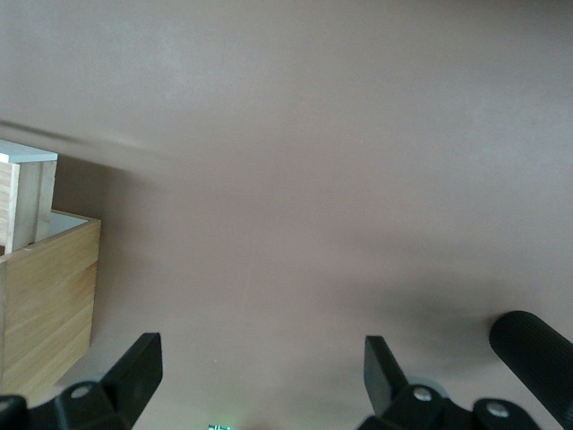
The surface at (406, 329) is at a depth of 61.2 centimeters.
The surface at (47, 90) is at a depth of 54.1 centimeters.
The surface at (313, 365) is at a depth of 63.5 centimeters.
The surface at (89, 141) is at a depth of 55.6 centimeters.
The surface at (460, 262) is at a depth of 58.2 centimeters.
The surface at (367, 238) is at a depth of 57.7 centimeters.
